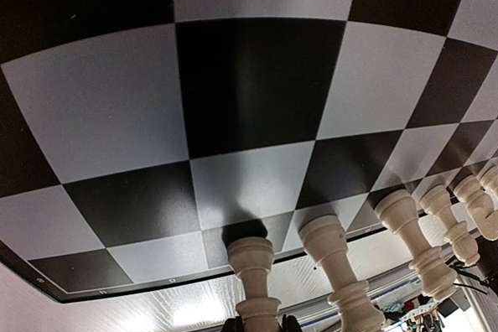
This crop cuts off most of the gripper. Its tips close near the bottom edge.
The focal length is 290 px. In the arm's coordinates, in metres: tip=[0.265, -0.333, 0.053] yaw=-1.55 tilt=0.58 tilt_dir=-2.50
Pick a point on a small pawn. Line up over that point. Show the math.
Small pawn: at (250, 254)
Going straight down, the gripper lands at: (232, 259)
Gap right in the image ~ 0.005 m
Gap up in the image ~ 0.016 m
Image right, in the arm's axes = (cos(yaw), sin(yaw)) = (cos(-1.55), sin(-1.55)) = (0.021, -1.000)
Image up, in the arm's axes = (-sin(yaw), cos(yaw)) = (1.000, 0.021)
Move = gap right * image right + gap up * image up = 0.005 * (0.021, -1.000) + 0.016 * (1.000, 0.021) = (0.016, -0.005) m
Target = tip + move = (0.265, -0.333) + (0.016, -0.005) = (0.281, -0.338) m
Length of the move = sqrt(0.016**2 + (-0.005)**2) = 0.017 m
Lined up before the move (within 0.02 m)? 0.017 < 0.02, so yes
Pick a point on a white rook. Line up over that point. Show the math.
White rook: at (323, 238)
Going straight down, the gripper lands at: (232, 259)
Gap right in the image ~ 0.032 m
Gap up in the image ~ 0.013 m
Image right, in the arm's axes = (cos(yaw), sin(yaw)) = (cos(-1.55), sin(-1.55)) = (0.021, -1.000)
Image up, in the arm's axes = (-sin(yaw), cos(yaw)) = (1.000, 0.021)
Move = gap right * image right + gap up * image up = 0.032 * (0.021, -1.000) + 0.013 * (1.000, 0.021) = (0.014, -0.032) m
Target = tip + move = (0.265, -0.333) + (0.014, -0.032) = (0.279, -0.365) m
Length of the move = sqrt(0.014**2 + (-0.032)**2) = 0.035 m
Lined up before the move (within 0.02 m)? 0.035 >= 0.02, so no
